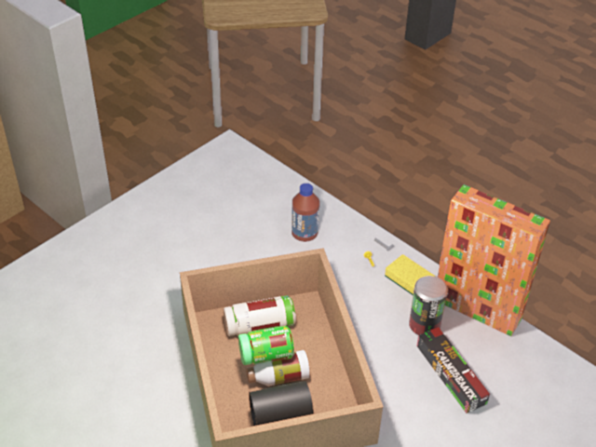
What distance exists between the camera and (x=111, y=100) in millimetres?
3692

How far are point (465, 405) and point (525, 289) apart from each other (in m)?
0.257

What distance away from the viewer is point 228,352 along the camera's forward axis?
187.7 centimetres

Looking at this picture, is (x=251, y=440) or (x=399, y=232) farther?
(x=399, y=232)

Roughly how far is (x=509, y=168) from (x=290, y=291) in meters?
1.707

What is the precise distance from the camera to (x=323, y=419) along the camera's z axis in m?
1.633

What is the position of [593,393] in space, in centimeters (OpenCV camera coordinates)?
(57.7, 33.2, 182.6)

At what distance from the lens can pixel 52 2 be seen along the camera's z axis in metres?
2.585

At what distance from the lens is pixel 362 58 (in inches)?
154.69

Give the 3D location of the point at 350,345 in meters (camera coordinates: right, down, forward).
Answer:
(0.100, 0.232, 1.771)

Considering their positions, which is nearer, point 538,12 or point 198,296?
point 198,296

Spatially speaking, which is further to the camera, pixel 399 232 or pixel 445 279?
pixel 399 232

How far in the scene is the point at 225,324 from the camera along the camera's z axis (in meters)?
1.902

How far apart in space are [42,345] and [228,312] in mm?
382

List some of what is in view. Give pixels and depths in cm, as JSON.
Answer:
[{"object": "box", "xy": [453, 370], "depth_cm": 181.4}]

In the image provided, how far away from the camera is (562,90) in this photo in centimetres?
379.2

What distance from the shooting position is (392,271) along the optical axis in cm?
200.8

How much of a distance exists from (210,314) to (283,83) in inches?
78.72
